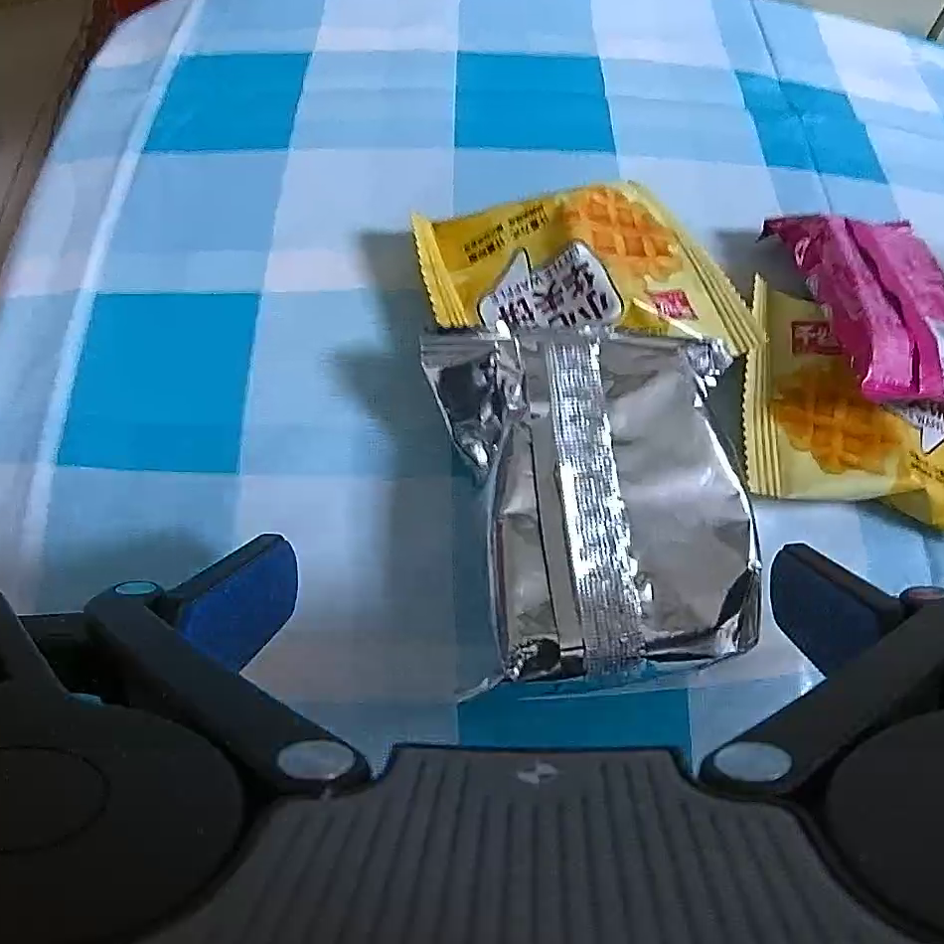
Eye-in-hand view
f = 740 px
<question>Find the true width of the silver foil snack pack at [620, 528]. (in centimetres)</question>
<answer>~5.6cm</answer>
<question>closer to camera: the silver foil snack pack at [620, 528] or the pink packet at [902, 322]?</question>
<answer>the silver foil snack pack</answer>
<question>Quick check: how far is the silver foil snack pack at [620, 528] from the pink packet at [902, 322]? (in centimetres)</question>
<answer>~10.1cm</answer>
